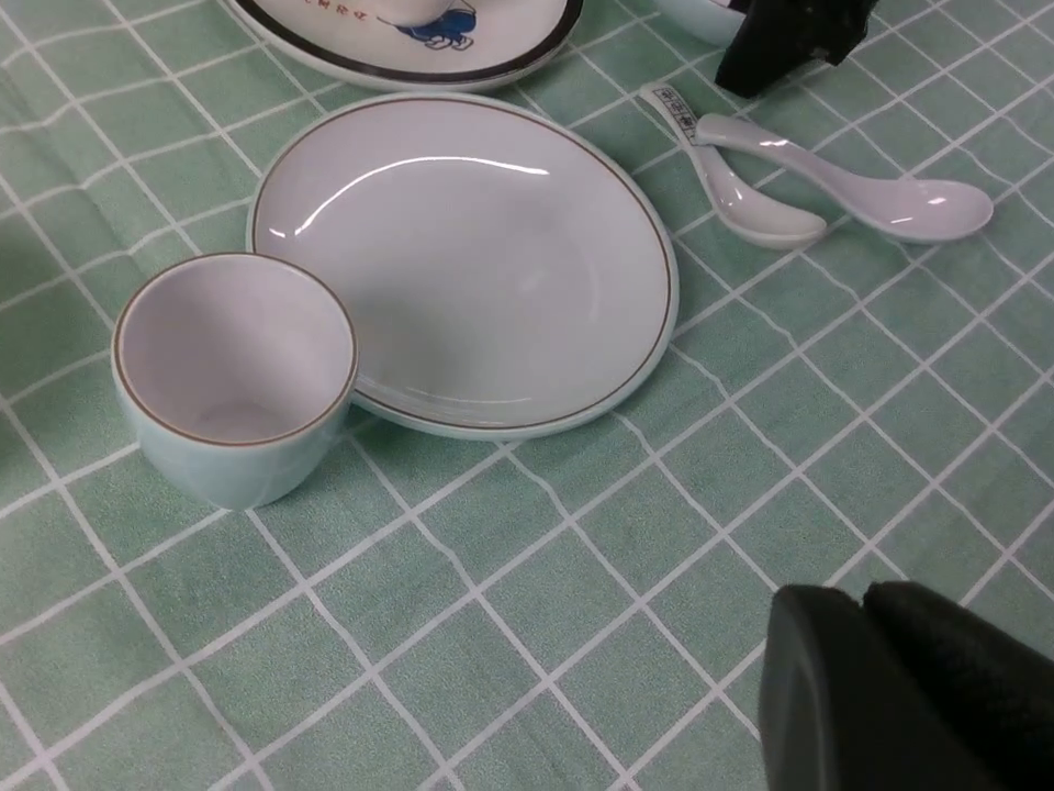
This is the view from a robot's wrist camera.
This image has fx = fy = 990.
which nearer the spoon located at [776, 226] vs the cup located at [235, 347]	The cup.
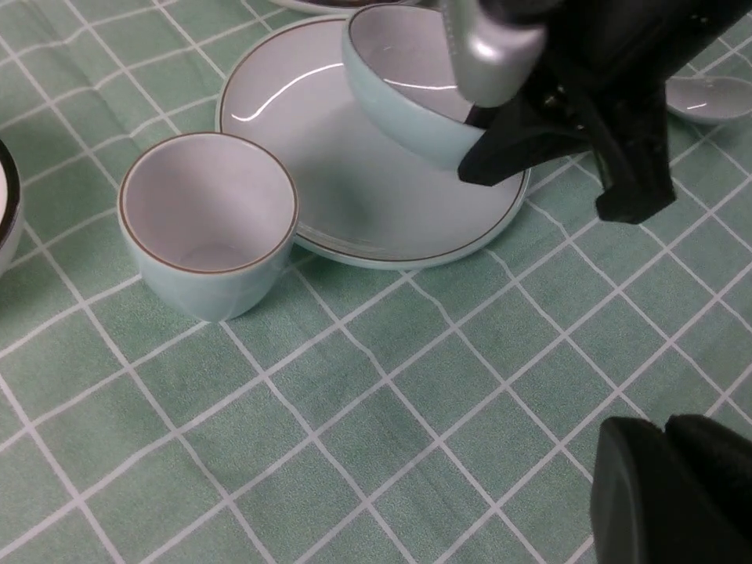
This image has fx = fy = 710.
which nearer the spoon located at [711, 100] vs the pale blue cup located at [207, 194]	The pale blue cup.
